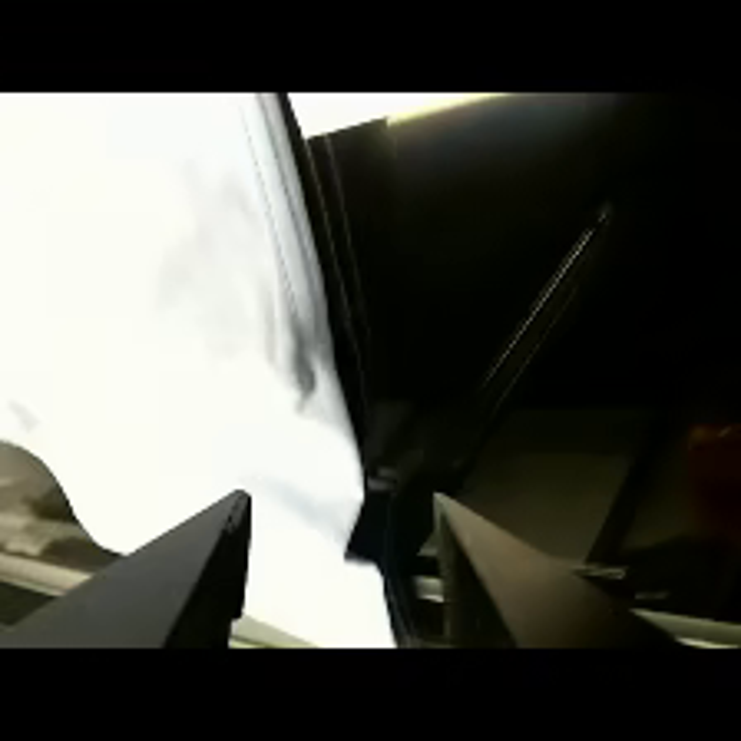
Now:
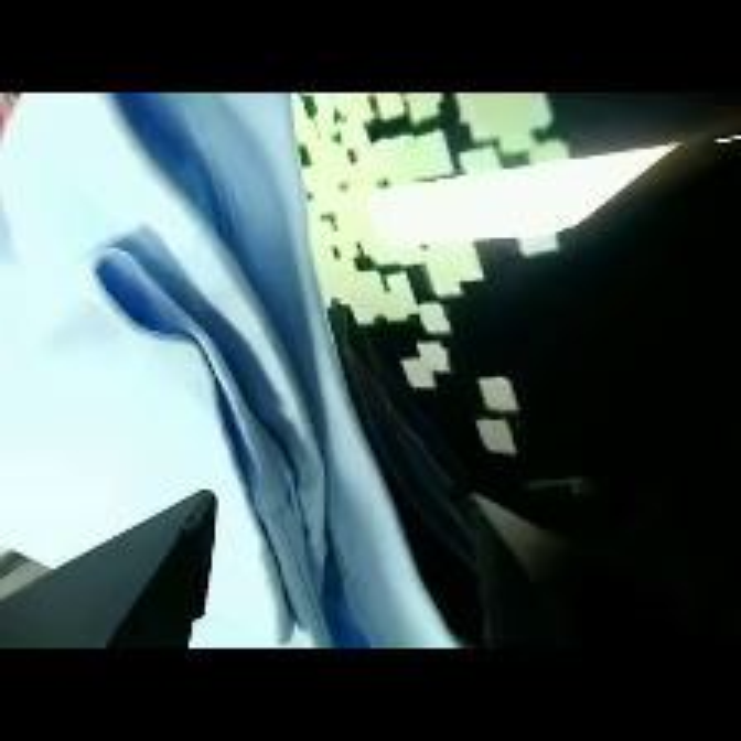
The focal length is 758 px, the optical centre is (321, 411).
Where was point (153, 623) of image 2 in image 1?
on the gripper
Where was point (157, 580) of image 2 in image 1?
on the gripper
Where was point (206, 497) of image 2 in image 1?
on the gripper
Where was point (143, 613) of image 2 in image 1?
on the gripper
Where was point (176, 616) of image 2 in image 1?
on the gripper
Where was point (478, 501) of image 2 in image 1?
on the gripper
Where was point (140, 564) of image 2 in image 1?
on the gripper
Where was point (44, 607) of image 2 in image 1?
on the gripper
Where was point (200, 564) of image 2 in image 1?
on the gripper
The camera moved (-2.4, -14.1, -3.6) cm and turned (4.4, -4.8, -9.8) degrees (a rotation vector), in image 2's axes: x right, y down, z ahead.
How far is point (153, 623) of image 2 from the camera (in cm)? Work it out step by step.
Match in image 1: it moves with the camera, so can't triangulate
Estimated depth ≈ 14.9 cm
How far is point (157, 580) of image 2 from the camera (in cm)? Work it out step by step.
Match in image 1: it moves with the camera, so can't triangulate
Estimated depth ≈ 14.6 cm
